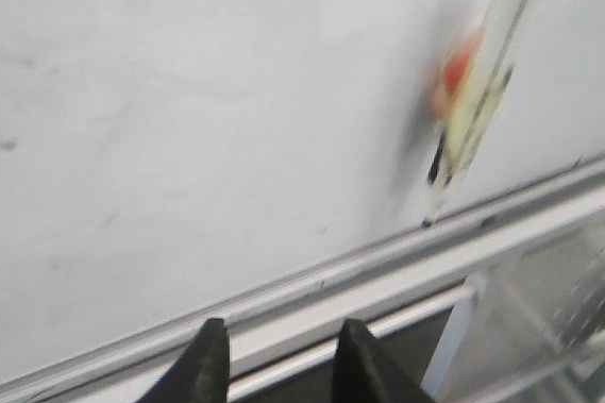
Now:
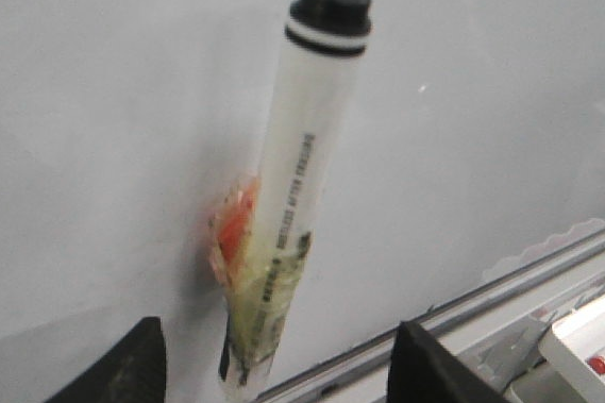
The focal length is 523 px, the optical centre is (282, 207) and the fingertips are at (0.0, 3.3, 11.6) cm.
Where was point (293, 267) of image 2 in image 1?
[496, 97]
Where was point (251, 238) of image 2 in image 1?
[473, 71]
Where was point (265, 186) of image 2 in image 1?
[489, 31]
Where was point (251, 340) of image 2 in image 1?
[459, 150]
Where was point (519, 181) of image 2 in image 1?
out of view
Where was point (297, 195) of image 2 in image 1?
[511, 42]
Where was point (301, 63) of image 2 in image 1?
out of view
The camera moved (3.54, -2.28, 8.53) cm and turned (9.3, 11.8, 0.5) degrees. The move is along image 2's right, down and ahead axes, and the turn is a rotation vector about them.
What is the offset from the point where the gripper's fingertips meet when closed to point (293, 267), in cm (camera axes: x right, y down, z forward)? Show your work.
Match in image 1: (496, 97)
Lens distortion: small
Corrected for the turn = (496, 97) rotated by (-9.3, -11.8, -0.5) degrees = (375, 186)
Parallax in x = 375 - 293 = 82 px
Pixels from centre = 375 - 282 = 93 px
Depth = (focal length × move right - pixels from centre × move ahead) / parallax = (523 × 3.54 - 93 × 8.53) / 82 = (1851.42 - 793.29) / 82 = 1058.13 / 82 = 12.9 cm
Right of the camera = (x - centre x) × depth / focal length = (293 - 282) × 12.9 / 523 = 0.3 cm
Down from the camera = (y - centre y) × depth / focal length = (267 - 207) × 12.9 / 523 = 1.5 cm
Offset = (right, down, depth) - fingertips = (0.3, 1.5, 12.9) - (0.0, 3.3, 11.6) = (0.3, -1.8, 1.3) cm
Between the fingers? no
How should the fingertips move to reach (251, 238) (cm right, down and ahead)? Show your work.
Match in image 1: (473, 71)
Lens distortion: small
Corrected for the turn = (473, 71) rotated by (-9.3, -11.8, -0.5) degrees = (354, 162)
Parallax in x = 354 - 251 = 103 px
Pixels from centre = 354 - 282 = 72 px
Depth = (focal length × move right - pixels from centre × move ahead) / parallax = (523 × 3.54 - 72 × 8.53) / 103 = (1851.42 - 614.16) / 103 = 1237.26 / 103 = 12.0 cm
Right of the camera = (x - centre x) × depth / focal length = (251 - 282) × 12.0 / 523 = -0.7 cm
Down from the camera = (y - centre y) × depth / focal length = (238 - 207) × 12.0 / 523 = 0.7 cm
Offset = (right, down, depth) - fingertips = (-0.7, 0.7, 12.0) - (0.0, 3.3, 11.6) = (-0.7, -2.6, 0.4) cm
Between the fingers? no
